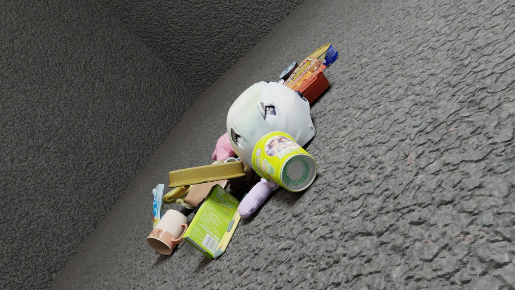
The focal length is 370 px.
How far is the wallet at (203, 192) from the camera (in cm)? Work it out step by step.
Edges: (188, 204), (226, 179)
Physical size ~ 13.5 cm
Size in the image = sqrt((226 - 188)**2 + (204 - 179)**2) = 45 px
Depth = focal length * physical size / size in the image = 370 * 13.5 / 45 = 111.0 cm
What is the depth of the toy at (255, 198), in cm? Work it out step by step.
Edges: (272, 182), (240, 217)
Physical size ~ 10.7 cm
Size in the image = sqrt((272 - 240)**2 + (217 - 182)**2) = 47 px
Depth = focal length * physical size / size in the image = 370 * 10.7 / 47 = 84.2 cm
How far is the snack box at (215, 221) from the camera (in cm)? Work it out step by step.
Edges: (230, 194), (199, 251)
Physical size ~ 15.3 cm
Size in the image = sqrt((230 - 199)**2 + (251 - 194)**2) = 65 px
Depth = focal length * physical size / size in the image = 370 * 15.3 / 65 = 87.1 cm
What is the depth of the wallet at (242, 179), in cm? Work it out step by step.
Edges: (251, 167), (232, 190)
Physical size ~ 8.2 cm
Size in the image = sqrt((251 - 232)**2 + (190 - 167)**2) = 30 px
Depth = focal length * physical size / size in the image = 370 * 8.2 / 30 = 101.1 cm
